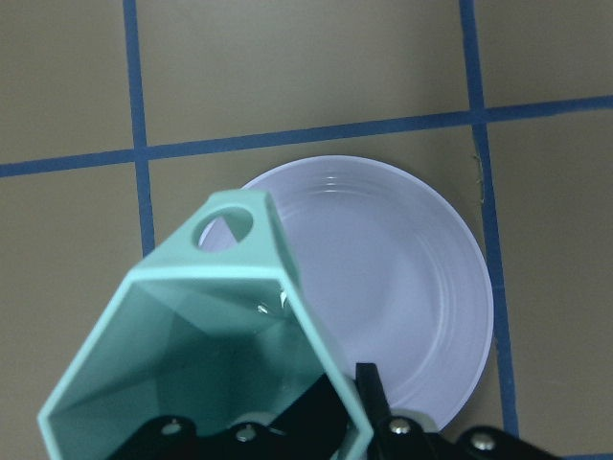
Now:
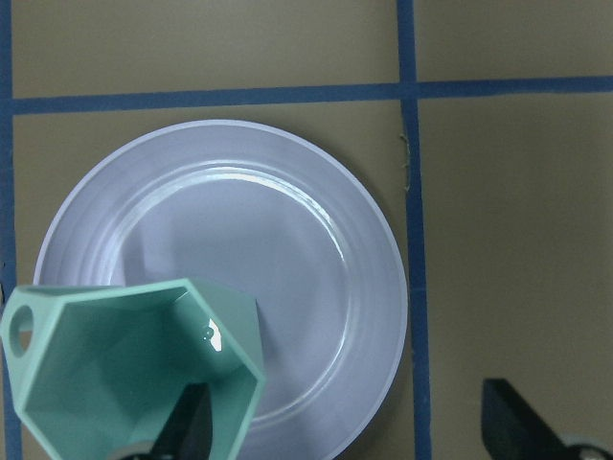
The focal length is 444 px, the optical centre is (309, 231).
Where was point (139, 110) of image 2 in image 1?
[250, 149]
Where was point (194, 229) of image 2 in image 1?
[303, 245]
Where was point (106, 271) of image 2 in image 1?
hidden
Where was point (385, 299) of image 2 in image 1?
[472, 296]
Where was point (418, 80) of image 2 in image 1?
[486, 106]
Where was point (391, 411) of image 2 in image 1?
[480, 392]
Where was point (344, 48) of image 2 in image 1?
[420, 84]
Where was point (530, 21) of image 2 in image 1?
[582, 48]
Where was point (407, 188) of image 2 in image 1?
[482, 200]
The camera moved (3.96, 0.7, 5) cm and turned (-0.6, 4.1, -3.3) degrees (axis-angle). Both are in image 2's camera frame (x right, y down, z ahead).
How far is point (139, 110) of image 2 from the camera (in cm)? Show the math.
In image 1: (250, 149)
Lens distortion: small
Corrected for the turn = (250, 149) rotated by (0.6, -4.1, 3.3) degrees = (222, 139)
Disparity in x = 222 - 139 = 83 px
Pixels from centre = 222 - 309 = -87 px
Depth = (focal length * move right - pixels from centre * move ahead) / disparity = (444 * 3.96 - (-87) * 5) / 83 = (1758.24 - (-435)) / 83 = 2193.24 / 83 = 26.4 cm
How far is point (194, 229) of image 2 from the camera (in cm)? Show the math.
In image 1: (303, 245)
Lens distortion: small
Corrected for the turn = (303, 245) rotated by (0.6, -4.1, 3.3) degrees = (270, 239)
Disparity in x = 270 - 194 = 76 px
Pixels from centre = 270 - 309 = -39 px
Depth = (focal length * move right - pixels from centre * move ahead) / disparity = (444 * 3.96 - (-39) * 5) / 76 = (1758.24 - (-195)) / 76 = 1953.24 / 76 = 25.7 cm
